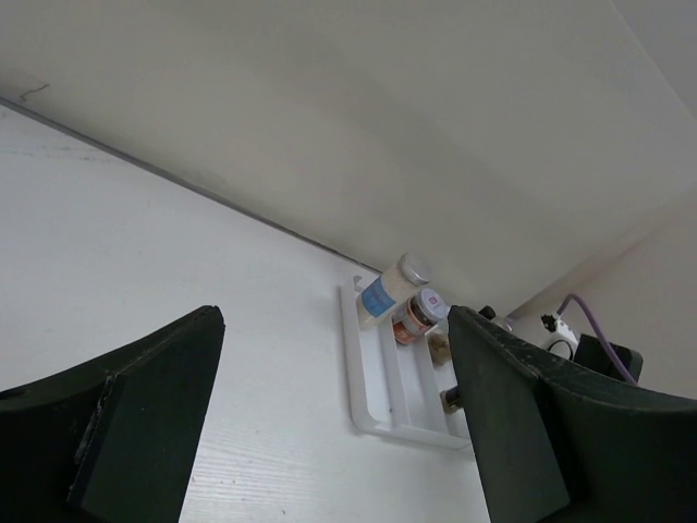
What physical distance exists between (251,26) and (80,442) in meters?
0.569

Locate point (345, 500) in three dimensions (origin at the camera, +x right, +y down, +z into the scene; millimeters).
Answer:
(-7, 282, 513)

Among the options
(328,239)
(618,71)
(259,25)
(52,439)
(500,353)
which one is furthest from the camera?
(328,239)

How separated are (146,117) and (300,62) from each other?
9.08 inches

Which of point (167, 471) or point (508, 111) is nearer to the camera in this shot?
point (167, 471)

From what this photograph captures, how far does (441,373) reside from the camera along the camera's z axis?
78.1cm

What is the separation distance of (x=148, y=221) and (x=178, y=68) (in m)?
0.206

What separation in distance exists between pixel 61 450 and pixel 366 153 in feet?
2.143

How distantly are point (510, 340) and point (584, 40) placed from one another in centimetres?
64.6

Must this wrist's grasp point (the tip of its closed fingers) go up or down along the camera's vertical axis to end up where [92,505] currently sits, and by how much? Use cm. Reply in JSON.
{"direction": "down", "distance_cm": 2.5}

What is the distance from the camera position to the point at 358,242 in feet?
2.700

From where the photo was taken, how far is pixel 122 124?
599 millimetres

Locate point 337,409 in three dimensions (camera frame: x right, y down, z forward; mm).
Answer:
(-20, 195, 588)

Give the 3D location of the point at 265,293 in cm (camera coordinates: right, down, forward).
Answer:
(-12.8, 3.8, 63.4)

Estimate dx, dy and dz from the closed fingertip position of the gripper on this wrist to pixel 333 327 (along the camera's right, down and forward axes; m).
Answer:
(-0.022, 0.079, 0.535)

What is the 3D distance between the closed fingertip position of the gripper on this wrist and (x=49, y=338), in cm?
40.0

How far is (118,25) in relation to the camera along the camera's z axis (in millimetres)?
509

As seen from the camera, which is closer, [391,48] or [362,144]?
[391,48]

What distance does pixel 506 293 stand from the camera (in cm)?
100.6

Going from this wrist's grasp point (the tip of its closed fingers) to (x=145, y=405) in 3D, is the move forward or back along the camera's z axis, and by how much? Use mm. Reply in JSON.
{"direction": "back", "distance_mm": 59}

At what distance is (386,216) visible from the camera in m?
0.783

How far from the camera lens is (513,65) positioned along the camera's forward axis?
0.599m

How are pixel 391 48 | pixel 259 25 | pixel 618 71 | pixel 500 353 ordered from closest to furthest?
pixel 500 353
pixel 259 25
pixel 391 48
pixel 618 71

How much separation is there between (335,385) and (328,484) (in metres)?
0.137

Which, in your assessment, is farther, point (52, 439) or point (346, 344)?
point (346, 344)

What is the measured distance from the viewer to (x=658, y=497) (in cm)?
5.5

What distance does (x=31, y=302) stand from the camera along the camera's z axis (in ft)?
1.396
